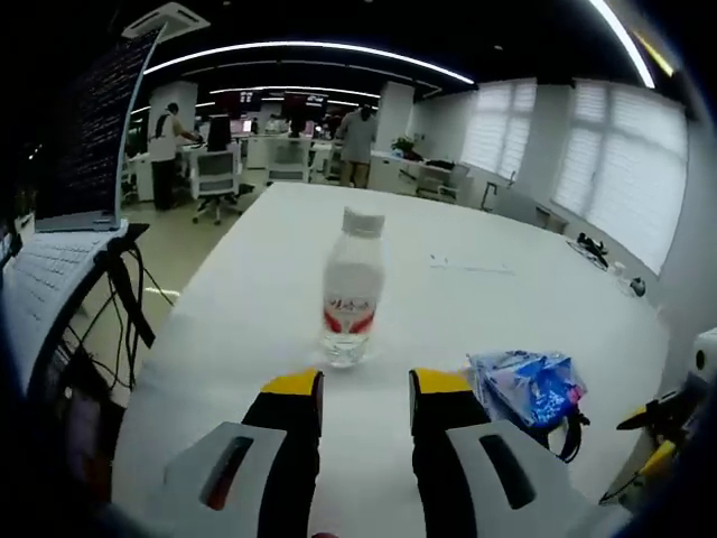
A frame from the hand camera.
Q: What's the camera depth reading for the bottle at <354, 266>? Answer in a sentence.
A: The bottle at <354, 266> appears at a camera distance of 19.2 cm.
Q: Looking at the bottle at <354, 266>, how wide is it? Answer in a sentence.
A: A grasp on the bottle at <354, 266> requires a jaw opening of about 5.0 cm.
